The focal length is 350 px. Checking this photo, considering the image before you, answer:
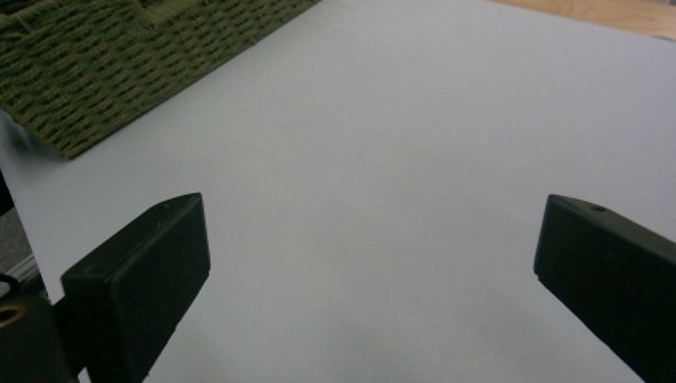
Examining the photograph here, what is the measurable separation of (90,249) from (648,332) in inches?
13.07

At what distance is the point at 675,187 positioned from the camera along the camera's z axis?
0.721ft

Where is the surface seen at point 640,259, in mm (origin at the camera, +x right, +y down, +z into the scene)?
(58, 13, 66)

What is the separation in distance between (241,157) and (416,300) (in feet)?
0.628

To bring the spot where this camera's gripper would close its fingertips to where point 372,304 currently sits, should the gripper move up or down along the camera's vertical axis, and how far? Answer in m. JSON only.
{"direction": "down", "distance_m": 0.062}

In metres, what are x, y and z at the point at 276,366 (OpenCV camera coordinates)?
(-0.035, 0.102, 0.200)

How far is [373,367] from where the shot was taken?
0.190 meters

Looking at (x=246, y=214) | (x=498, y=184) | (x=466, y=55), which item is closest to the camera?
(x=498, y=184)

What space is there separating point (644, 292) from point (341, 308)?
166mm

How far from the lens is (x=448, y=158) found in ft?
0.872

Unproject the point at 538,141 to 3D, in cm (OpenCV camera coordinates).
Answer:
(15.2, -3.8, 26.0)

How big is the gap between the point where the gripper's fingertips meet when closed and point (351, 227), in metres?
0.135

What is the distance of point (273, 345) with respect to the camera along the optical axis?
20.7 centimetres

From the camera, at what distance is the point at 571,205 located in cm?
8.3

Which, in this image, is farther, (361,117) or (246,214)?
(361,117)

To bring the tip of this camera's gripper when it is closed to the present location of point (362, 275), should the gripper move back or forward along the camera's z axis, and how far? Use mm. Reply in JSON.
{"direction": "forward", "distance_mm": 111}

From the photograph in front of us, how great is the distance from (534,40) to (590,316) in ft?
1.095

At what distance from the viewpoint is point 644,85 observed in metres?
0.274

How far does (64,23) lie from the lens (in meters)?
0.296

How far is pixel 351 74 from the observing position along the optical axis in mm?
351

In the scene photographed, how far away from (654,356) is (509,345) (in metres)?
0.135

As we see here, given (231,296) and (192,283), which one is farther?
(231,296)

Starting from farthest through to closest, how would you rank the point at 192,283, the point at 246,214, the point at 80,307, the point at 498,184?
1. the point at 246,214
2. the point at 498,184
3. the point at 192,283
4. the point at 80,307

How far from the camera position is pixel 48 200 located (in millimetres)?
318

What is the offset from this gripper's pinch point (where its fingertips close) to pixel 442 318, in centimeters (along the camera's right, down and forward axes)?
(5.2, 6.7, 8.7)

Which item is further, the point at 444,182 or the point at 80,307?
the point at 444,182

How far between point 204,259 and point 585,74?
34.0 centimetres
